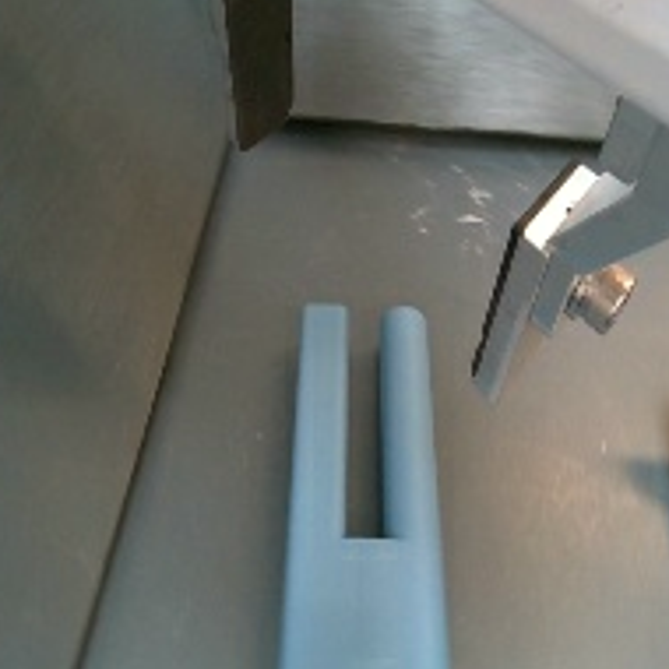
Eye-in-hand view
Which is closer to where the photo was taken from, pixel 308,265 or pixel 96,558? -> Pixel 96,558
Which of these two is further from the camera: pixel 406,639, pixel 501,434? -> Pixel 501,434
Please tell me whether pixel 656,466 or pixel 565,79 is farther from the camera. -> Pixel 565,79
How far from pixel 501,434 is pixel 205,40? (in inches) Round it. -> 9 inches
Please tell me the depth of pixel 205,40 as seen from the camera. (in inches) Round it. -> 12 inches
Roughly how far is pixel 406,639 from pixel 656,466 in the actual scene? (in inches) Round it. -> 5 inches
